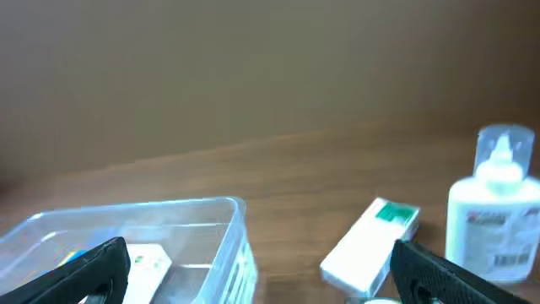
What lateral offset do the fingertips have to make up to be aligned with the bottle at (494,198)? (in mm) Answer in JSON. Count right as positive.

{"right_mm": 169}

What translation of the gripper, in its own frame, lands the fingertips on the box at (355,266)? (in mm) Answer in JSON. Count right and down and forward as positive.

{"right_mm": 84, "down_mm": 138, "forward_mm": 120}

Advance the TCP 400 mm along its approach direction: would it remain short of the container at (196,227)? Answer in JSON.

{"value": false}

With respect to the gripper, is the container at (196,227) located on the left or on the right? Answer in JSON.

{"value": "left"}

What's the forward offset of the bottle at (494,198) from the fingertips along the tool axis? (in mm) Answer in JSON.

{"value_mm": 99}

